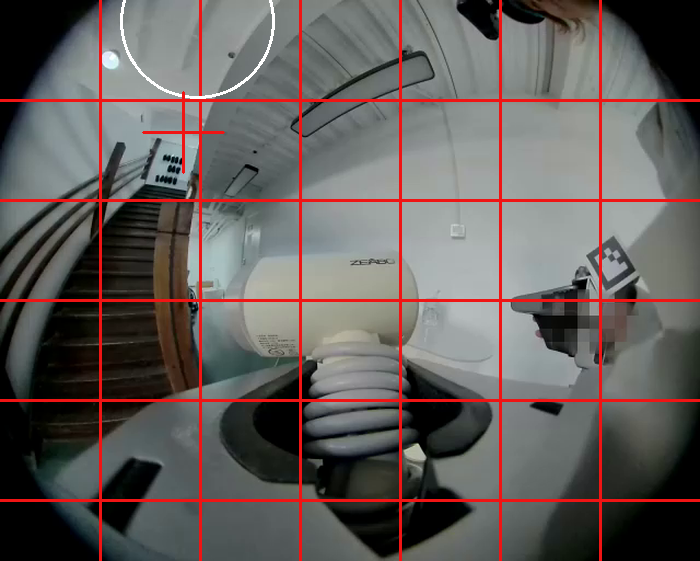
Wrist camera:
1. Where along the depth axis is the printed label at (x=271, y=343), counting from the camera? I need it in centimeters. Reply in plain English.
The distance between the lens and the printed label at (x=271, y=343) is 10.0 centimetres.
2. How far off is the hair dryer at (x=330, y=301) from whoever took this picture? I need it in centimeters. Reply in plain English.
The hair dryer at (x=330, y=301) appears at a camera distance of 9.9 centimetres.
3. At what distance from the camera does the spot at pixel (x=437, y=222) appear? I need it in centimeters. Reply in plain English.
The distance between the lens and the spot at pixel (x=437, y=222) is 103.0 centimetres.
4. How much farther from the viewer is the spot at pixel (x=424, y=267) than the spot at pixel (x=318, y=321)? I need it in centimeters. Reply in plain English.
How much farther the spot at pixel (x=424, y=267) is than the spot at pixel (x=318, y=321) from the camera: 99.3 centimetres.
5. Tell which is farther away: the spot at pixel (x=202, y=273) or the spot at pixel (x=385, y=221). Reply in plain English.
Between the spot at pixel (x=202, y=273) and the spot at pixel (x=385, y=221), the one lying at greater depth is the spot at pixel (x=202, y=273).
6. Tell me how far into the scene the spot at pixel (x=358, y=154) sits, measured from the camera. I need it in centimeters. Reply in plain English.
The camera sees the spot at pixel (x=358, y=154) at a depth of 141.5 centimetres.
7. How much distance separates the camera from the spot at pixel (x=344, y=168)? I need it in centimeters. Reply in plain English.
Measured from the camera, the spot at pixel (x=344, y=168) is 153.0 centimetres away.
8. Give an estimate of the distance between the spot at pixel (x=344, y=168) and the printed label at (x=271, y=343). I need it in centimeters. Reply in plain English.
Straight-line distance, the spot at pixel (x=344, y=168) to the printed label at (x=271, y=343): 186.5 centimetres.
